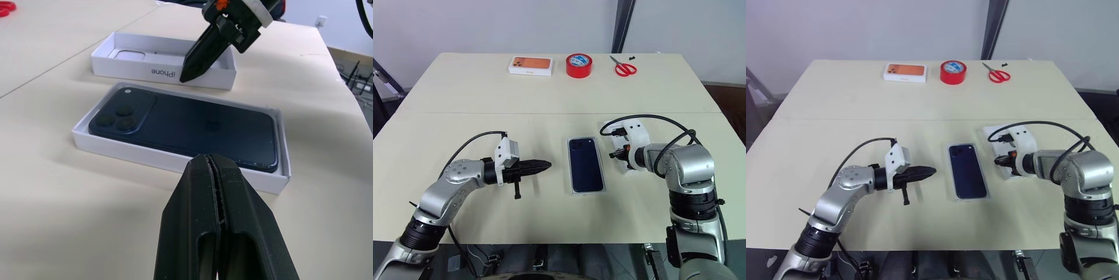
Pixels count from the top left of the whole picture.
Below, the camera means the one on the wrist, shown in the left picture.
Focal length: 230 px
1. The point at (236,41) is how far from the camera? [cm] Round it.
24
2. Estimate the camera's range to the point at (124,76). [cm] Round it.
29
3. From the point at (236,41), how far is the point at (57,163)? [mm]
204
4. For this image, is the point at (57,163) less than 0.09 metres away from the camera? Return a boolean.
false
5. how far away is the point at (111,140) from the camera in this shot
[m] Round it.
0.18
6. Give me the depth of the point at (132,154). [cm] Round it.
18
